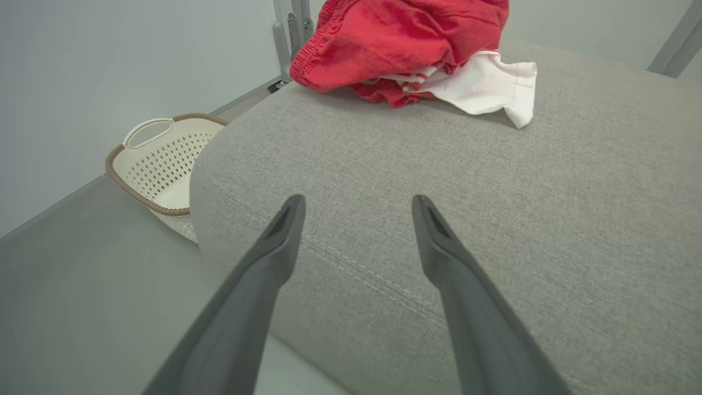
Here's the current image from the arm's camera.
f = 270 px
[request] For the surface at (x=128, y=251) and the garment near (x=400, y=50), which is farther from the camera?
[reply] The surface at (x=128, y=251) is deeper.
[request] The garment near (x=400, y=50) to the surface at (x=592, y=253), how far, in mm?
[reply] Close to 196 mm.
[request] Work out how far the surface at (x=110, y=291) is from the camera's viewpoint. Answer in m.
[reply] Its depth is about 0.439 m.
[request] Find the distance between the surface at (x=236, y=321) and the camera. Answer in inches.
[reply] Roughly 2.4 in from the viewpoint.
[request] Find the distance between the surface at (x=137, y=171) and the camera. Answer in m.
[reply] Roughly 0.611 m.
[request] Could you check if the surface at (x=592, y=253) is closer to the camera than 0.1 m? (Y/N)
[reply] N
